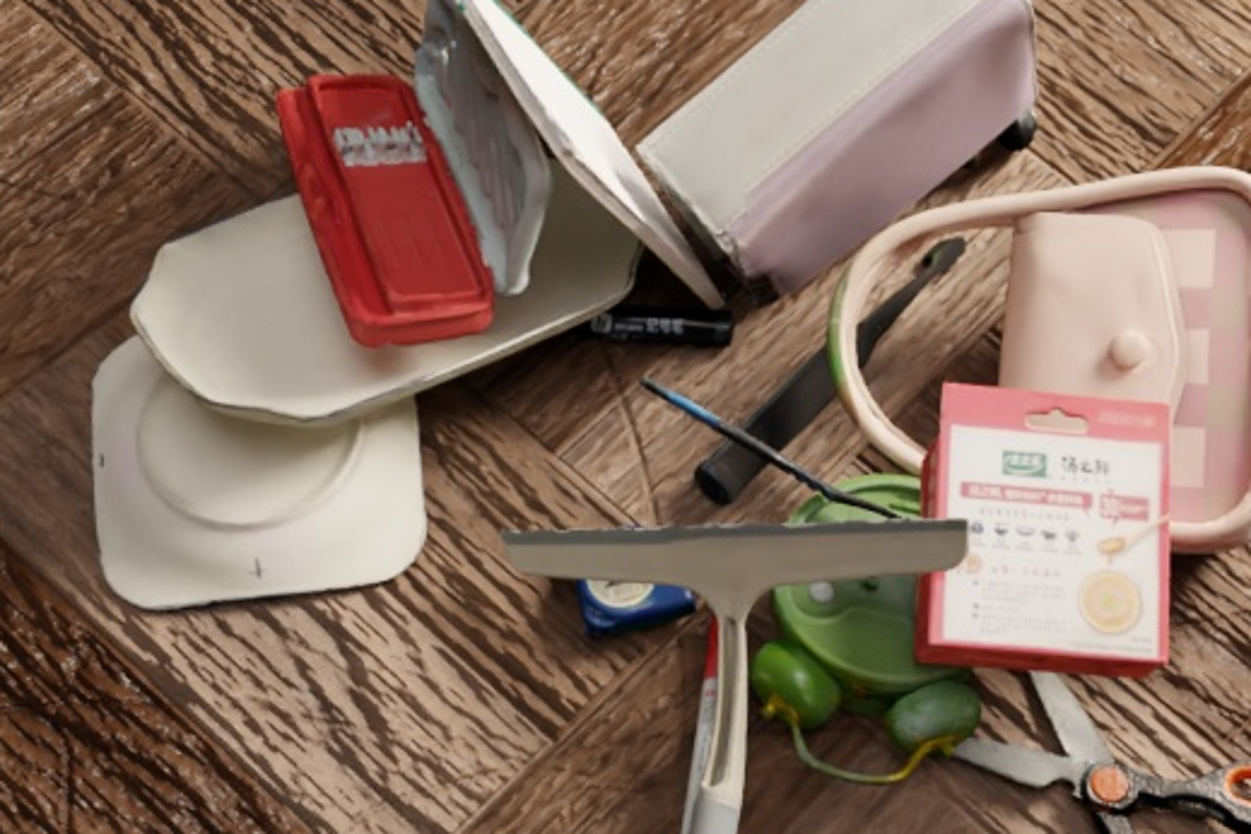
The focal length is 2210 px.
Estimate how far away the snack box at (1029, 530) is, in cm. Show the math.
Opposite edges: (1045, 392), (1045, 671)
Actual size ≈ 13.2 cm
Size in the image = 671 − 392 = 279 px
Depth = focal length × actual size ÷ size in the image = 2210 × 13.2 ÷ 279 = 104.6 cm
